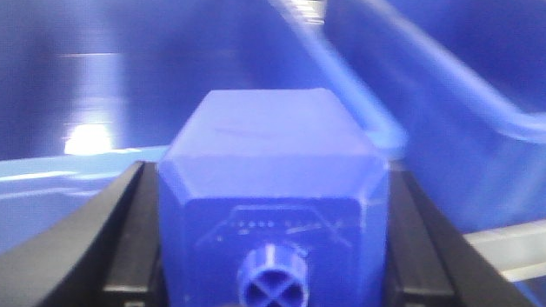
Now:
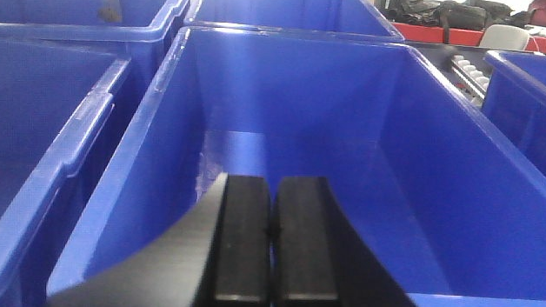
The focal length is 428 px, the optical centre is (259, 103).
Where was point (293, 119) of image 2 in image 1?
[144, 36]
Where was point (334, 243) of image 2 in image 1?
on the gripper
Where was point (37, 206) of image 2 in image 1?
out of view
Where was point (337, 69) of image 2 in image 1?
out of view
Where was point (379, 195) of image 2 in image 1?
hidden
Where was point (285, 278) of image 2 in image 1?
on the gripper
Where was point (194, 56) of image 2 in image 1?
out of view
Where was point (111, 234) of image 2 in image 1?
out of view
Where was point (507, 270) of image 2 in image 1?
hidden
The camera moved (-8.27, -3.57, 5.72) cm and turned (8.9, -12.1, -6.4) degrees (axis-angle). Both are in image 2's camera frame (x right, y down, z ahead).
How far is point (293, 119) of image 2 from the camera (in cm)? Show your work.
In image 1: (144, 36)
Lens distortion: small
With the camera's turn undone = (144, 36) rotated by (-8.9, 12.1, 6.4) degrees = (242, 97)
Shift in x = 242 − 293 = -51 px
Pixels from centre = 242 − 259 = -17 px
Depth = (focal length × move right − pixels from centre × move ahead) / shift = (428 × (-8.27) − (-17) × 5.72) / (-51) = (-3539.56 − (-97.24)) / (-51) = -3442.32 / (-51) = 67.5 cm
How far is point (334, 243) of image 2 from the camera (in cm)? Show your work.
In image 1: it moves with the camera, so can't triangulate
Depth by eye ≈ 8.7 cm
